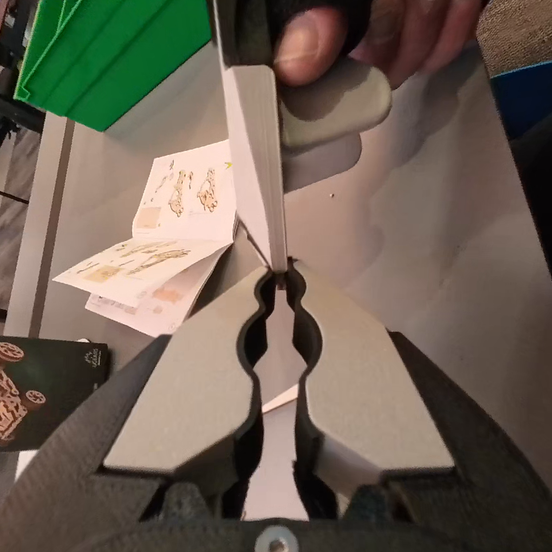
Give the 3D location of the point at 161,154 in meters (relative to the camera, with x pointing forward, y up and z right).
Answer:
(0.392, 0.126, -0.121)

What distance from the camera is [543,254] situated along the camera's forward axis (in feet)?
0.470

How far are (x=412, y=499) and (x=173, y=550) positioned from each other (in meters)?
0.037

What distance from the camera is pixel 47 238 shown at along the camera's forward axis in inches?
23.02

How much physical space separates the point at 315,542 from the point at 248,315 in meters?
0.061

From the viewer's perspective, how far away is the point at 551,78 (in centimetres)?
58.1

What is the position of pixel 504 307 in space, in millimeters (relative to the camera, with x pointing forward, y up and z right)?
(146, -14, 94)

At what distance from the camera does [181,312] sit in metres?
0.253

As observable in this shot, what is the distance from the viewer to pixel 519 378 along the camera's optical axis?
0.444 ft

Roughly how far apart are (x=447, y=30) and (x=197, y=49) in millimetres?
308

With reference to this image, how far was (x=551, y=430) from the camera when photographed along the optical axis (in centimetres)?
12.4

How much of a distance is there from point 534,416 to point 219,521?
13.3 cm

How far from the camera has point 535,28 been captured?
85.3 centimetres

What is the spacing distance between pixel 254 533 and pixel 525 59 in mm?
1114

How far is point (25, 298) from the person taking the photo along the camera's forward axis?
1.925 feet

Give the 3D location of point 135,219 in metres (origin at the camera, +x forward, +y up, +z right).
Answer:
(0.385, 0.056, -0.148)

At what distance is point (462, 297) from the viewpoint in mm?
158
